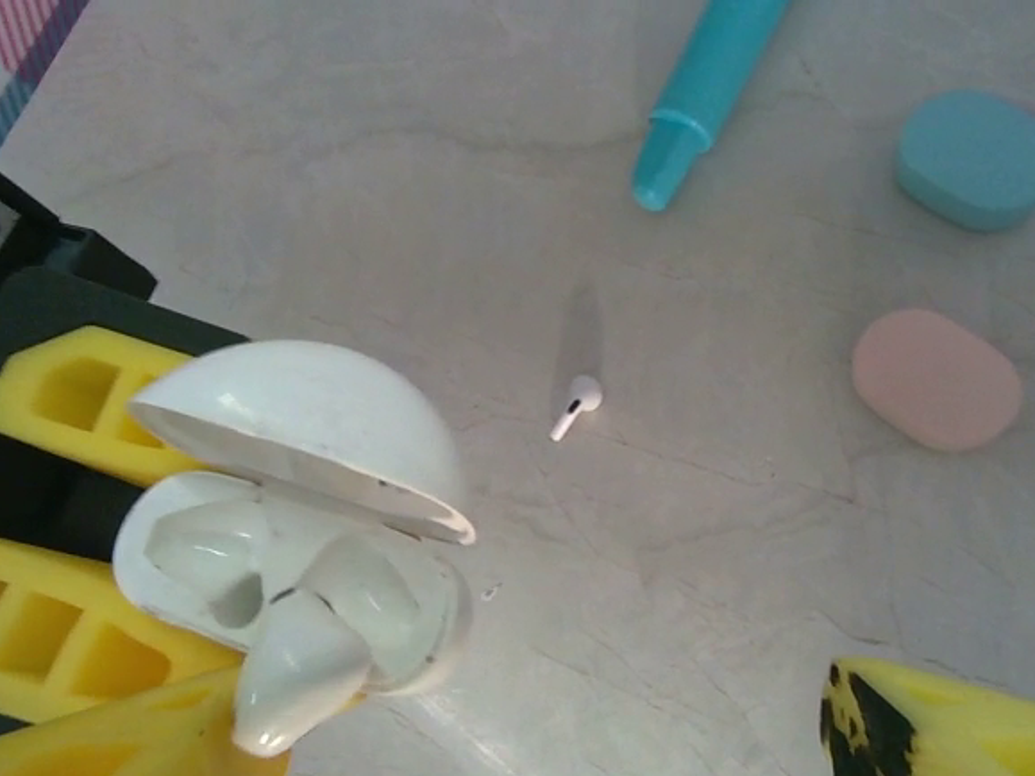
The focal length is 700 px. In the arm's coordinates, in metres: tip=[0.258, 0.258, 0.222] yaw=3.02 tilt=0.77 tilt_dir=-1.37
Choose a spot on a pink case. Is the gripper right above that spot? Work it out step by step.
Pink case: pixel (937, 379)
Going straight down, the gripper lands at: (704, 642)
Offset right in the picture ≈ 0.093 m
Offset up in the picture ≈ 0.093 m
Picture right, in the arm's axes = (cos(yaw), sin(yaw)) = (cos(3.02), sin(3.02)) = (-0.993, 0.121)
Picture up, in the arm's axes = (-sin(yaw), cos(yaw)) = (-0.121, -0.993)
Move = offset right × picture right + offset up × picture up = 0.093 × (-0.993, 0.121) + 0.093 × (-0.121, -0.993) = (-0.104, -0.081) m
Goal = tip + move = (0.258, 0.258) + (-0.104, -0.081) = (0.154, 0.177) m
Distance to move = √((-0.104)² + (-0.081)²) = 0.132 m
Lined up (within 0.02 m)? 0.132 ≥ 0.02, so no
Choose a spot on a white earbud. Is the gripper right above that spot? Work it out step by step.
White earbud: pixel (302, 658)
Going straight down, the gripper lands at: (704, 642)
Offset right in the picture ≈ -0.022 m
Offset up in the picture ≈ 0.006 m (measured parallel to the ground, though from here the point appears below the landing spot)
Picture right, in the arm's axes = (cos(yaw), sin(yaw)) = (cos(3.02), sin(3.02)) = (-0.993, 0.121)
Picture up, in the arm's axes = (-sin(yaw), cos(yaw)) = (-0.121, -0.993)
Move = offset right × picture right + offset up × picture up = -0.022 × (-0.993, 0.121) + 0.006 × (-0.121, -0.993) = (0.021, -0.009) m
Goal = tip + move = (0.258, 0.258) + (0.021, -0.009) = (0.279, 0.249) m
Distance to move = √(0.021² + (-0.009)²) = 0.023 m
Lined up (within 0.02 m)? 0.023 ≥ 0.02, so no
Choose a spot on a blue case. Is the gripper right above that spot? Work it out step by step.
Blue case: pixel (982, 158)
Going straight down, the gripper lands at: (704, 642)
Offset right in the picture ≈ 0.120 m
Offset up in the picture ≈ 0.179 m
Picture right, in the arm's axes = (cos(yaw), sin(yaw)) = (cos(3.02), sin(3.02)) = (-0.993, 0.121)
Picture up, in the arm's axes = (-sin(yaw), cos(yaw)) = (-0.121, -0.993)
Move = offset right × picture right + offset up × picture up = 0.120 × (-0.993, 0.121) + 0.179 × (-0.121, -0.993) = (-0.141, -0.163) m
Goal = tip + move = (0.258, 0.258) + (-0.141, -0.163) = (0.117, 0.095) m
Distance to move = √((-0.141)² + (-0.163)²) = 0.216 m
Lined up (within 0.02 m)? 0.216 ≥ 0.02, so no
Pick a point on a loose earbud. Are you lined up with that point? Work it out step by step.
Loose earbud: pixel (576, 397)
Going straight down, the gripper lands at: (704, 642)
Offset right in the picture ≈ -0.048 m
Offset up in the picture ≈ 0.106 m
Picture right, in the arm's axes = (cos(yaw), sin(yaw)) = (cos(3.02), sin(3.02)) = (-0.993, 0.121)
Picture up, in the arm's axes = (-sin(yaw), cos(yaw)) = (-0.121, -0.993)
Move = offset right × picture right + offset up × picture up = -0.048 × (-0.993, 0.121) + 0.106 × (-0.121, -0.993) = (0.035, -0.111) m
Goal = tip + move = (0.258, 0.258) + (0.035, -0.111) = (0.293, 0.147) m
Distance to move = √(0.035² + (-0.111)²) = 0.116 m
Lined up (within 0.02 m)? 0.116 ≥ 0.02, so no
